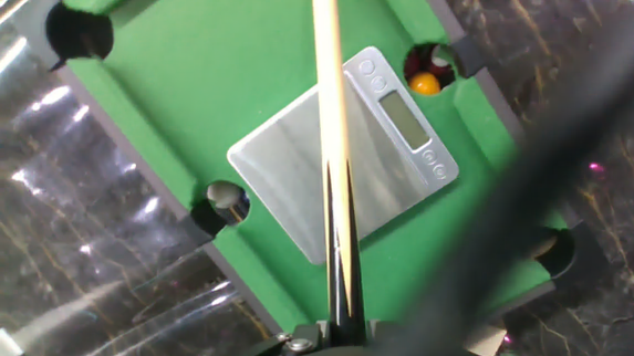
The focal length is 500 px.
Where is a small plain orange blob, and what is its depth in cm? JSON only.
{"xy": [424, 84], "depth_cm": 34.4}
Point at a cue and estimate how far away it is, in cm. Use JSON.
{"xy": [347, 324], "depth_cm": 16.3}
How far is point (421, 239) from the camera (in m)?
0.360
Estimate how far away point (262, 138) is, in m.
0.334
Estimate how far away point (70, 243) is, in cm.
44.3
